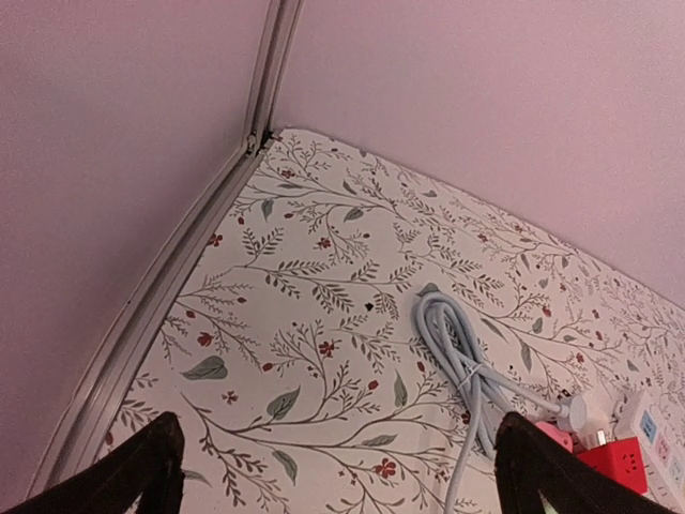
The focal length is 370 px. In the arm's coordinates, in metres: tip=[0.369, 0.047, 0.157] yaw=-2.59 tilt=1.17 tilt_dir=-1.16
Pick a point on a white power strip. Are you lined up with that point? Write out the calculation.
White power strip: pixel (634, 417)
Where the gripper would land if lowered straight down: (265, 480)
Gap right in the picture ≈ 0.393 m
Gap up in the picture ≈ 0.027 m
Picture right, in the arm's axes = (cos(yaw), sin(yaw)) = (cos(-2.59), sin(-2.59)) = (-0.852, -0.524)
Picture up, in the arm's axes = (-sin(yaw), cos(yaw)) = (0.524, -0.852)
Move = gap right × picture right + gap up × picture up = 0.393 × (-0.852, -0.524) + 0.027 × (0.524, -0.852) = (-0.321, -0.229) m
Goal = tip + move = (0.369, 0.047) + (-0.321, -0.229) = (0.048, -0.182) m
Length of the move = √((-0.321)² + (-0.229)²) = 0.394 m
Lined up (within 0.02 m)? 0.394 ≥ 0.02, so no
